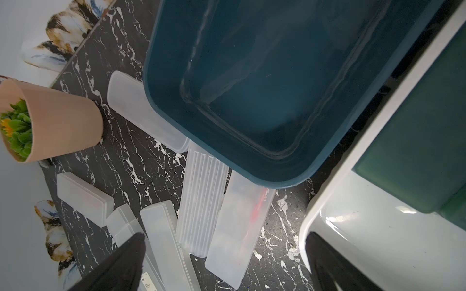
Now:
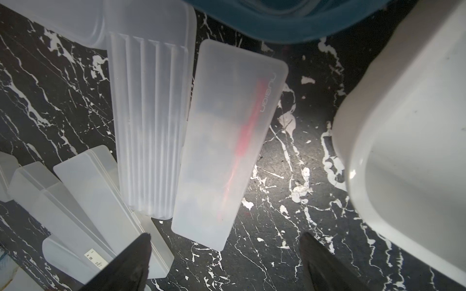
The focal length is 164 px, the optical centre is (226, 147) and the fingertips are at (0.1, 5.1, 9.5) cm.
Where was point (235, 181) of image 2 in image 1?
[249, 238]
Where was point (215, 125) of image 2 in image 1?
[239, 201]
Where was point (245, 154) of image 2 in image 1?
[255, 222]
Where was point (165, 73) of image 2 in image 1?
[214, 169]
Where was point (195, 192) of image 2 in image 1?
[223, 241]
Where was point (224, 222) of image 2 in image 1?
[240, 266]
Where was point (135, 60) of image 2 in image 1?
[199, 161]
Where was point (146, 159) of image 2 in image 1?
[196, 214]
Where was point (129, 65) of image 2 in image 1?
[196, 162]
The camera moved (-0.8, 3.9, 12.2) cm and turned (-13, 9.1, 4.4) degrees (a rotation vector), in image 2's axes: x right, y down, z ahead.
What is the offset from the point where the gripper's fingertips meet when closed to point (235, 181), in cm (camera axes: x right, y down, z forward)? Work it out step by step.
In image 1: (249, 238)
Lens distortion: small, but non-square pixels can throw off triangulation
Depth ≈ 17.1 cm
Right of the camera ≈ 1.0 cm
Down from the camera ≈ 3.3 cm
From the fingertips = (right, down, depth) − fingertips = (1.0, 3.3, 17.1) − (0.1, 5.1, 9.5) = (0.9, -1.8, 7.6) cm
Would the fingertips close on that exact spot? no
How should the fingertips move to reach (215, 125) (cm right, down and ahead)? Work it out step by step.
In image 1: (239, 201)
Lens distortion: small, but non-square pixels can throw off triangulation
Depth ≈ 15.6 cm
Right of the camera ≈ -1.0 cm
Down from the camera ≈ -1.9 cm
From the fingertips = (right, down, depth) − fingertips = (-1.0, -1.9, 15.6) − (0.1, 5.1, 9.5) = (-1.1, -7.0, 6.1) cm
Would the fingertips close on that exact spot? no
